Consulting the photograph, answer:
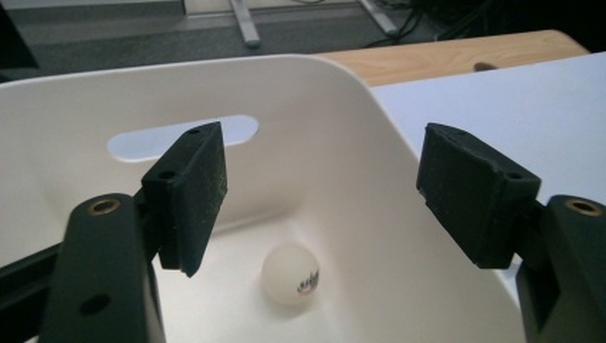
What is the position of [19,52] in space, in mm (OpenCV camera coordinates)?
(-857, -361, 935)

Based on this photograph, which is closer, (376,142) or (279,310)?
(376,142)

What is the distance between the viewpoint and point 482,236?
8.3 cm

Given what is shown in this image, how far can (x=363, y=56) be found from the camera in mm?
455

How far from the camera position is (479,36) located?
141.8 cm

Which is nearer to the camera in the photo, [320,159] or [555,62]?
[320,159]

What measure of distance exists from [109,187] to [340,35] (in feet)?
5.539

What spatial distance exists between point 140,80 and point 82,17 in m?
1.686

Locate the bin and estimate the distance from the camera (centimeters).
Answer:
(343,129), 17.4 centimeters

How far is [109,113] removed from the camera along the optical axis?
14.7cm

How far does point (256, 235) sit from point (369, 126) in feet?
0.460

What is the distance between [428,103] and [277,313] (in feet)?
0.990

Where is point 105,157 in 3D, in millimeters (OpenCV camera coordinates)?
(-104, -7, 162)

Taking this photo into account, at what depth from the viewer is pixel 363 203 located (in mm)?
182

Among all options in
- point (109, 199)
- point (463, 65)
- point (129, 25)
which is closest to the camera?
point (109, 199)

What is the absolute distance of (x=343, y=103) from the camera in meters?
0.164

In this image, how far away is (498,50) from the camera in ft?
1.718

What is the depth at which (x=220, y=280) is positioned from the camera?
0.229 m
